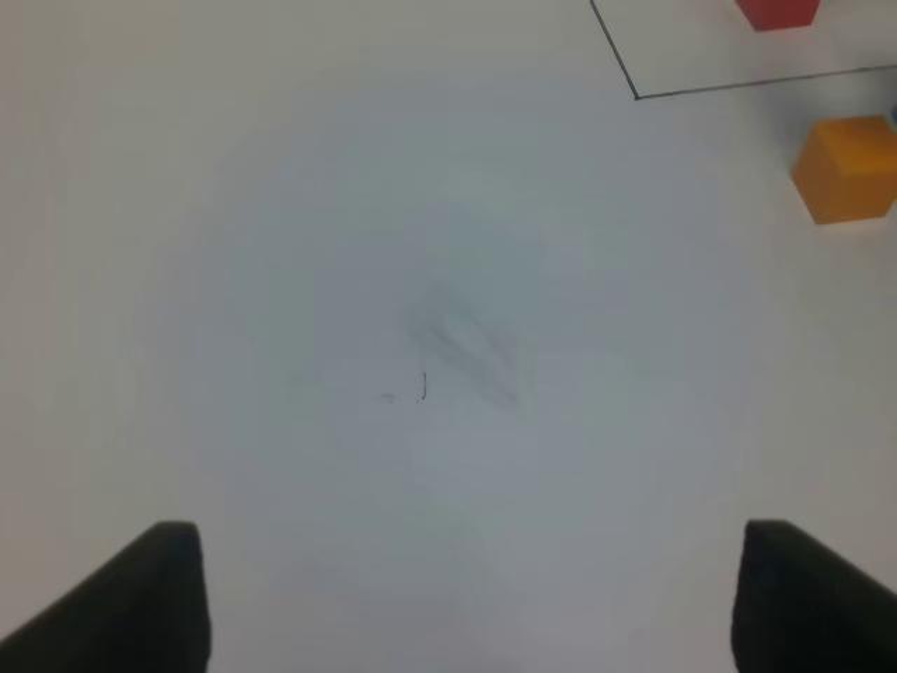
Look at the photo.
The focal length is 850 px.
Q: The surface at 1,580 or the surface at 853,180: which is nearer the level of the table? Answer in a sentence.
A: The one that's lower is the surface at 1,580.
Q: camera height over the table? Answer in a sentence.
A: The lens's height over the table is 35.1 cm.
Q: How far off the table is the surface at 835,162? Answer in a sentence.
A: The surface at 835,162 is 3.5 cm above the table.
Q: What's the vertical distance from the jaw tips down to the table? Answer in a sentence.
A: To bring its tips level with the table, the hand must descend 23.1 cm.
